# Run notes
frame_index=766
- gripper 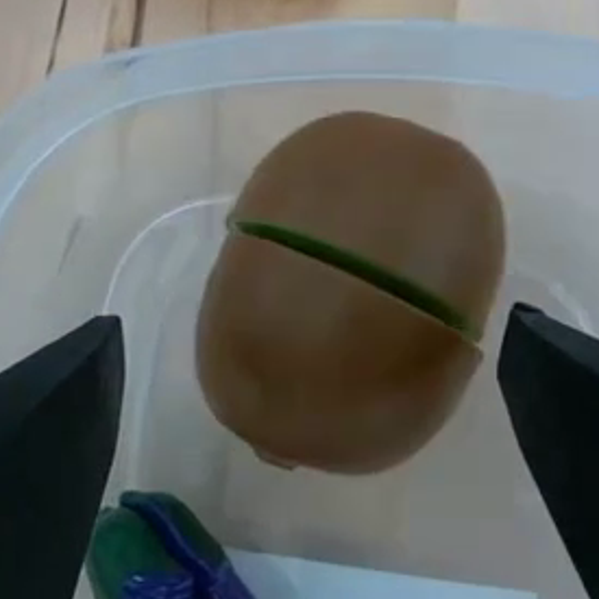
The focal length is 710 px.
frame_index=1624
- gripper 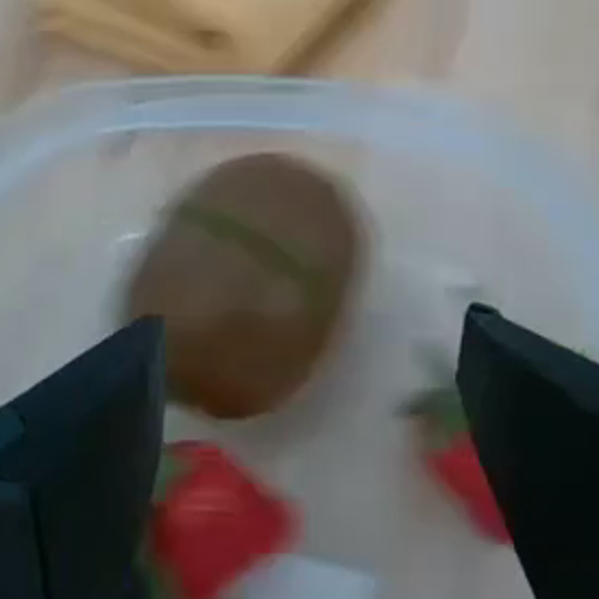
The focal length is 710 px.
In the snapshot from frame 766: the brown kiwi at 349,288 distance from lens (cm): 11.1
